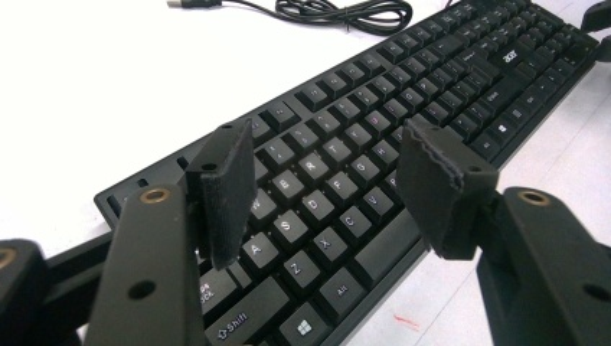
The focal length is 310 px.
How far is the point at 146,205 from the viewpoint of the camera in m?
0.074

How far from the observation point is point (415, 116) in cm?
20.8

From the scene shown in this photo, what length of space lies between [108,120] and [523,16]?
374mm

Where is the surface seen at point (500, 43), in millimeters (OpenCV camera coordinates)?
(172, -112, 270)

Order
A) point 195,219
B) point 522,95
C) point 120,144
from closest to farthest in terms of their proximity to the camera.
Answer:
point 195,219, point 120,144, point 522,95

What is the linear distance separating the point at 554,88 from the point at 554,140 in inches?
1.72

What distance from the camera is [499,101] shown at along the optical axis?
0.751 feet

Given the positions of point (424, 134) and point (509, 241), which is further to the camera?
point (424, 134)

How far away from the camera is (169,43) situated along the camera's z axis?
9.43 inches

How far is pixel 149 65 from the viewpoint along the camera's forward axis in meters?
0.224

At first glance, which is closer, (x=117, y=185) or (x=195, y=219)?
(x=195, y=219)

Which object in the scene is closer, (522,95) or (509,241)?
(509,241)

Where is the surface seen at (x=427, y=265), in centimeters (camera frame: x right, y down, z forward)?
(6.9, 5.3, 17.5)

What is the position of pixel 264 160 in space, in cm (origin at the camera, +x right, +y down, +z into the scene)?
(-2.3, -0.6, 17.8)

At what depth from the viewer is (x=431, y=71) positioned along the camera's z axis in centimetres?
23.9

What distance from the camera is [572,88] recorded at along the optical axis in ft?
0.896

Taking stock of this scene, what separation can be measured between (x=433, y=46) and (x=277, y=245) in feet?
0.665

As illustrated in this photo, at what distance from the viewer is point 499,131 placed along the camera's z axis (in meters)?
0.212

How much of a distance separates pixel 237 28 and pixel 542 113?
253 millimetres

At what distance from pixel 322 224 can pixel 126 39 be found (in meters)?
0.206

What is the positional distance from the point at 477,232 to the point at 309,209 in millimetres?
93

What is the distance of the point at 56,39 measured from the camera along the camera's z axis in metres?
0.226

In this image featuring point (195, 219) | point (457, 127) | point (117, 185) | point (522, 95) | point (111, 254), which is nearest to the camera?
point (111, 254)
